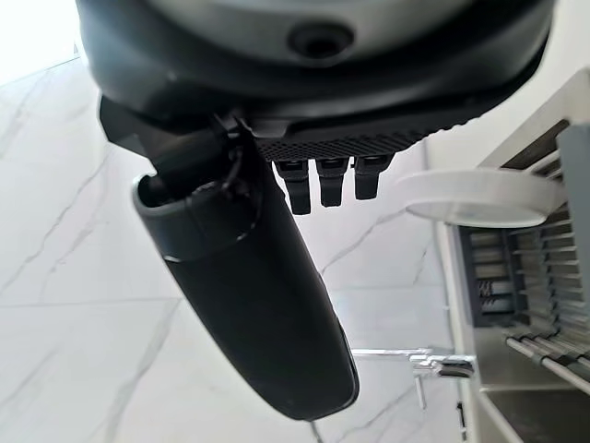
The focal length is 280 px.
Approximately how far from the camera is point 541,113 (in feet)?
0.642

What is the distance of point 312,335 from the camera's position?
0.230 feet

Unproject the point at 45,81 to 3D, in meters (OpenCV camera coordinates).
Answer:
(-0.853, -0.511, 0.933)

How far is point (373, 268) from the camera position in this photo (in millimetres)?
634

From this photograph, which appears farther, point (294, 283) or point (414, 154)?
point (414, 154)

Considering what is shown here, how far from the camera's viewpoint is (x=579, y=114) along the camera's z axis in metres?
0.159

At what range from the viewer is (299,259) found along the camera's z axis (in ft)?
0.220

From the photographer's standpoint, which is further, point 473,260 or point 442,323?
point 442,323

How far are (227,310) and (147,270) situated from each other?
77.7 cm

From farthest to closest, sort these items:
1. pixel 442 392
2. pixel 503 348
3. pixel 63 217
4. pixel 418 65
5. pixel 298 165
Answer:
1. pixel 63 217
2. pixel 442 392
3. pixel 503 348
4. pixel 298 165
5. pixel 418 65

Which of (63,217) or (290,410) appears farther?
(63,217)

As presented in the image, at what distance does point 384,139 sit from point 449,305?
0.622 metres

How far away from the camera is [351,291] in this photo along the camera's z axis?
25.39 inches

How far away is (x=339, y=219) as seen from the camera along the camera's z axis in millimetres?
668

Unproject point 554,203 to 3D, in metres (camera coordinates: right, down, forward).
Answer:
(0.240, -0.025, 0.253)

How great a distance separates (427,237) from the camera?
605 mm

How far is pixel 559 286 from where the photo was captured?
1.064ft

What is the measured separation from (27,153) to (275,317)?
127.1 cm

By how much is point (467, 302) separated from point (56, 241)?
3.546 ft

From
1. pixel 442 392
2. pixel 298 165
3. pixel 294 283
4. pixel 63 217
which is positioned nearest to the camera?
pixel 294 283

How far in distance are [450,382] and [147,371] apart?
720 millimetres

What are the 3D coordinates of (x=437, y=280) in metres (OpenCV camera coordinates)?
(0.307, 0.106, 0.593)

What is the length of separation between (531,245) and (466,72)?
44.6cm
